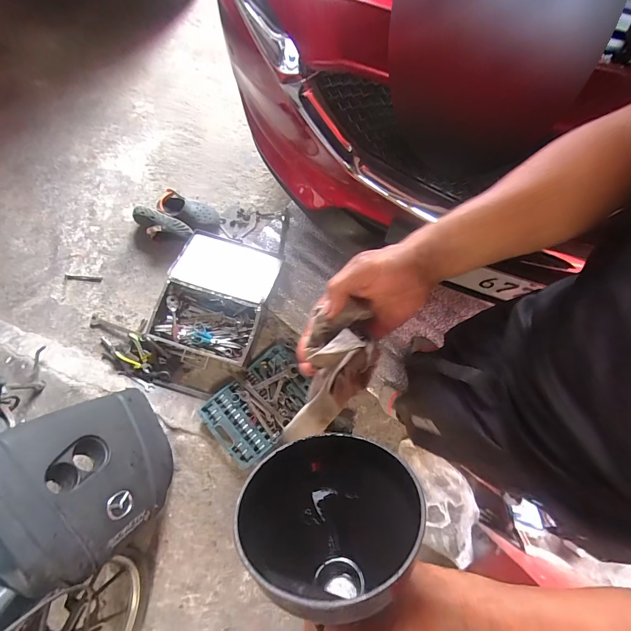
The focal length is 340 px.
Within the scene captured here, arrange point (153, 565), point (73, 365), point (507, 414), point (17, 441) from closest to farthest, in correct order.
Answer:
point (507, 414) < point (17, 441) < point (153, 565) < point (73, 365)

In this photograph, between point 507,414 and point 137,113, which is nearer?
point 507,414

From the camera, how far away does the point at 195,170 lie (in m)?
1.47

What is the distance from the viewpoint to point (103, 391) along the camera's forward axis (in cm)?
127.5

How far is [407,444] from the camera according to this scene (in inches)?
48.91

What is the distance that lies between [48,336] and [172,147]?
94.0 centimetres

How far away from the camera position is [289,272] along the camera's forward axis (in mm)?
1346

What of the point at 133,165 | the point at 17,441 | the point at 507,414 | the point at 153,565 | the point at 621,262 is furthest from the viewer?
the point at 133,165

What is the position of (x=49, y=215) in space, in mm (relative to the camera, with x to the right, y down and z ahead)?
(-1125, -421, 1426)

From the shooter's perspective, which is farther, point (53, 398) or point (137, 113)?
point (137, 113)

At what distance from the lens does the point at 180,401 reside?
1273 mm

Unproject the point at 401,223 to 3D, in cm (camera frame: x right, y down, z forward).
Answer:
(23.4, -25.0, 91.8)

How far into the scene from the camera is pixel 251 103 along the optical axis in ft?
2.66

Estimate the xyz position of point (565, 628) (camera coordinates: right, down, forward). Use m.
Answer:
(0.190, 0.237, 0.256)

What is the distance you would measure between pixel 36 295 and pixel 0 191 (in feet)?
1.65

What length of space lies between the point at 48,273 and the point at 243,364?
918 mm

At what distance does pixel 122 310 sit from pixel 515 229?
1.43 m

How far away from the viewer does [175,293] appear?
130.2 centimetres

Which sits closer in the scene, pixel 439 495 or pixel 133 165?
pixel 439 495

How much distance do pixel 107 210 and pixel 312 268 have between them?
91.5 cm

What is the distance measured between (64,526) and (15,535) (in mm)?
102

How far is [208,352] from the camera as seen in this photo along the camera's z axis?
124.5 cm

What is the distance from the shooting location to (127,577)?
1073 mm
